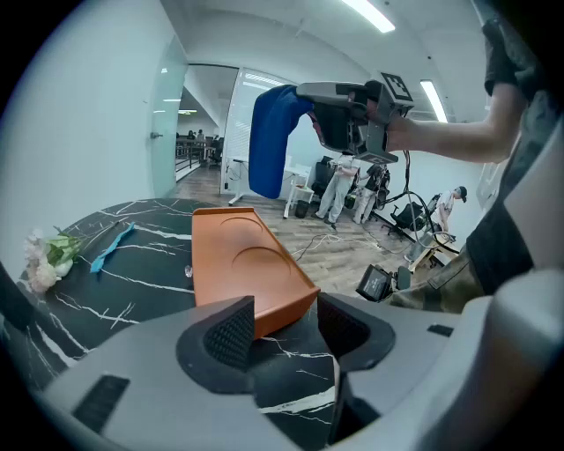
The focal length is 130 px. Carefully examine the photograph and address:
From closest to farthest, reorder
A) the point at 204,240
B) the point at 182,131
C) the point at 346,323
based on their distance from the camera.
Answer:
the point at 346,323 → the point at 204,240 → the point at 182,131

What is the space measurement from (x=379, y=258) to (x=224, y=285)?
234.2 centimetres

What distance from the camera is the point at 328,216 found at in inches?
98.80

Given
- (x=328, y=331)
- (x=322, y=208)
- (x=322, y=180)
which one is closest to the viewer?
(x=328, y=331)

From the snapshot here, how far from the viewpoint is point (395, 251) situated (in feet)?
7.06

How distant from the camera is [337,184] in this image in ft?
6.89

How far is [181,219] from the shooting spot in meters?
0.33

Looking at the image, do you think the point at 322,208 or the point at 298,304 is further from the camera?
the point at 322,208

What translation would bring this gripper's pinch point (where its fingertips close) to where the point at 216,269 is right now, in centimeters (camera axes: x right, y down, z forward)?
(-9.4, 0.2, 4.5)

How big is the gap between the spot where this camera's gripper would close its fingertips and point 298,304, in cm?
5.6

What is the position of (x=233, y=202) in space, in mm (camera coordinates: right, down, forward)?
(-851, -411, 2123)

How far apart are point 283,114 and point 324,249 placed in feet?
5.54

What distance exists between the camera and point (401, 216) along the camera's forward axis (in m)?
2.77

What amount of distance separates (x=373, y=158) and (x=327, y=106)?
10.8 cm

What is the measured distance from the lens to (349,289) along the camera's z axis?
3.901 ft

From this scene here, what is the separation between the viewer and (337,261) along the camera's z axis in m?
1.54

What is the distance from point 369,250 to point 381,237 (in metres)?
0.95

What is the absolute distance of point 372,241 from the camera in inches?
87.92

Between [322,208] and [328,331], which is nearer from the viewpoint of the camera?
[328,331]

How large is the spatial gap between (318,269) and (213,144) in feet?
15.51

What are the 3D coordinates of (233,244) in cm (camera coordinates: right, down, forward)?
(-8.0, 2.8, 20.0)

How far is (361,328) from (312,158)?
2.95 m

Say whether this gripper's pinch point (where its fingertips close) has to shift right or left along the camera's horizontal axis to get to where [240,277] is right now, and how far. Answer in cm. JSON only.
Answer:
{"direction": "left", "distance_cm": 6.2}

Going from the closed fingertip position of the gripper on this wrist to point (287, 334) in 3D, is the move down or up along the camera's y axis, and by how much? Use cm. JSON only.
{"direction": "down", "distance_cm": 10.5}

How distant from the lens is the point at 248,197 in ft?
8.31

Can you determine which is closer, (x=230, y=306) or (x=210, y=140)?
(x=230, y=306)

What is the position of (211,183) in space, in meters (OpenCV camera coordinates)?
(-1.703, -1.008, 2.800)
